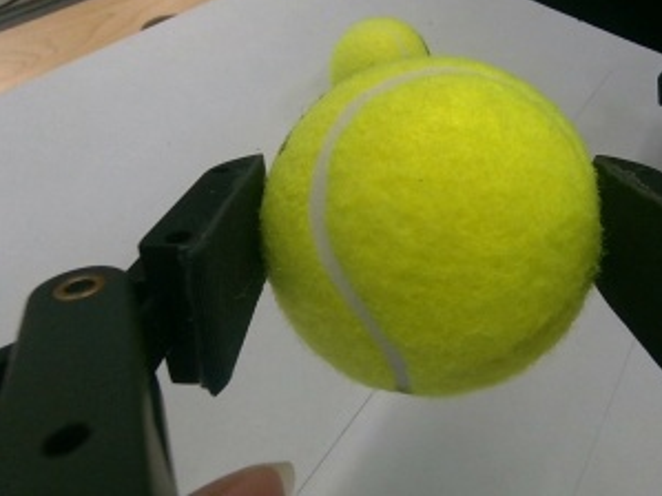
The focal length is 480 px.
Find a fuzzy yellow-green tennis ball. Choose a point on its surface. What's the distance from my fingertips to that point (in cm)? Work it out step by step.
Where the fingertips would meet: at (417, 209), depth ≈ 10.8 cm
Fuzzy yellow-green tennis ball: at (432, 233), depth ≈ 8.0 cm
Ahead = object depth - fingertip depth = 8.0 - 10.8 = -2.8 cm
Right of the fingertips ≈ 0.1 cm
Down from the fingertips ≈ 0.5 cm
Straight-line distance = sqrt(ahead^2 + right^2 + down^2) = sqrt((-2.8)^2 + 0.1^2 + 0.5^2) = 2.8 cm
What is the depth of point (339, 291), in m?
0.086
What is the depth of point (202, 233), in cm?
7.8
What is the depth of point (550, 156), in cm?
8.8
